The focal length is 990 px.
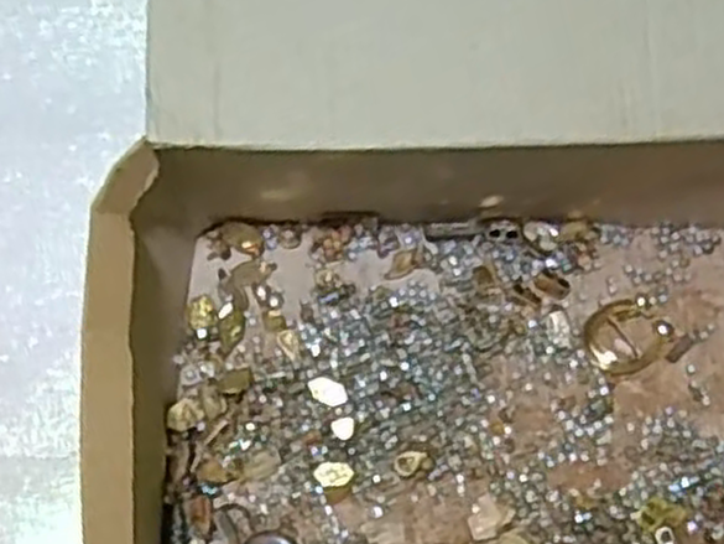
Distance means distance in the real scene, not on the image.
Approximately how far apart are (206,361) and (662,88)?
230mm

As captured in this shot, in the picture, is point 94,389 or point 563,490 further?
point 563,490

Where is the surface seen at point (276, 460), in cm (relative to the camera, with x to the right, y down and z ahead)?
(-3.9, 8.6, 44.2)

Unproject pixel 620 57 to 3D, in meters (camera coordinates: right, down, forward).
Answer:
(0.103, -0.083, 0.406)

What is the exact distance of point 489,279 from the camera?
48.1 centimetres

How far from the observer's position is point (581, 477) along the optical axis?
443 millimetres

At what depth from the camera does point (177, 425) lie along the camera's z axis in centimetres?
44.3

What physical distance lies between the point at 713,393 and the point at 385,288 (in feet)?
0.531

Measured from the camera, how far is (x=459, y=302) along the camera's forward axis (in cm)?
47.6

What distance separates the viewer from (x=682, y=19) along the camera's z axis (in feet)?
1.340

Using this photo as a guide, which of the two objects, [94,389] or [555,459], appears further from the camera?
[555,459]

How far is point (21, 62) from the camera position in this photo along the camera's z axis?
0.530 metres

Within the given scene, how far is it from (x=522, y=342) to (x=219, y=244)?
0.155 meters

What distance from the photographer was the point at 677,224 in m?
0.493

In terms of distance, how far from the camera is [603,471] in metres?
0.444

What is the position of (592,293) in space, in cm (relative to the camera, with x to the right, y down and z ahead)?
(11.1, 1.2, 48.0)

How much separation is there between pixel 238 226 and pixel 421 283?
93 millimetres

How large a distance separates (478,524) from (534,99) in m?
0.183

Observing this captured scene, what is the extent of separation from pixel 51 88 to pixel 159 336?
16.6 centimetres

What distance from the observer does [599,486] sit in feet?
1.445
